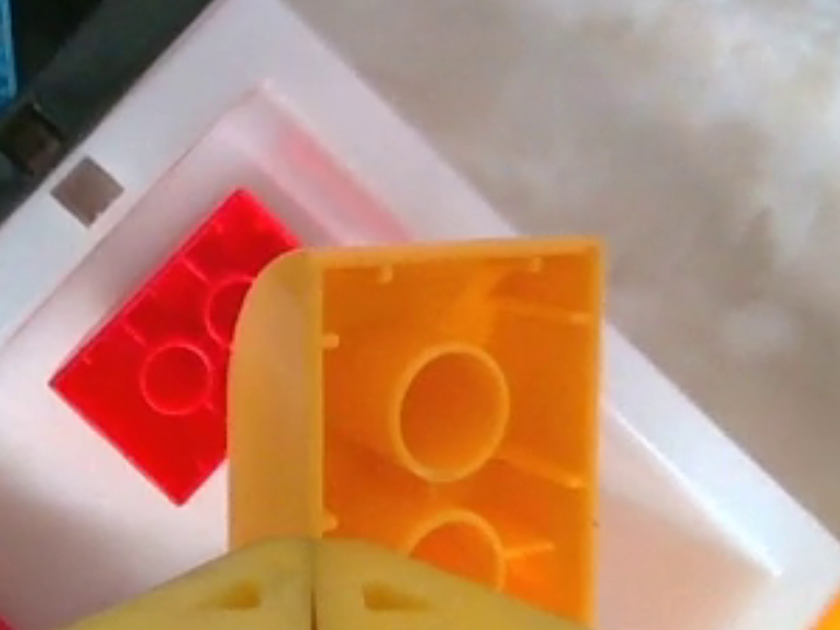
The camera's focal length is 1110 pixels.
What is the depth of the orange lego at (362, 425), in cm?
11.2
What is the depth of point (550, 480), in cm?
11.2
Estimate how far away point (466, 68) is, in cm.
23.0
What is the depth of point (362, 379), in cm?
10.9
